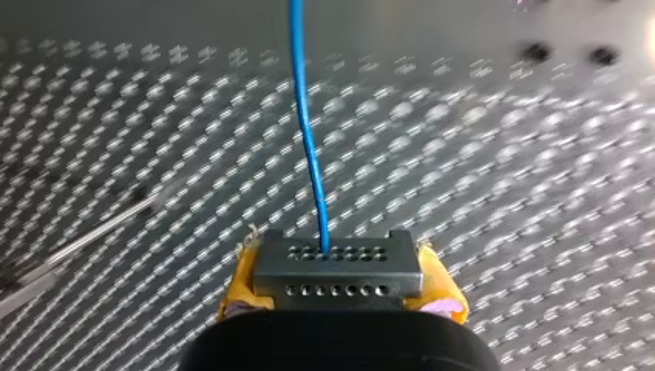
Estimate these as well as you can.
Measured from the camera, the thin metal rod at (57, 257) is 260 millimetres away.
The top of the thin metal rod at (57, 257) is 92 millimetres above the table.
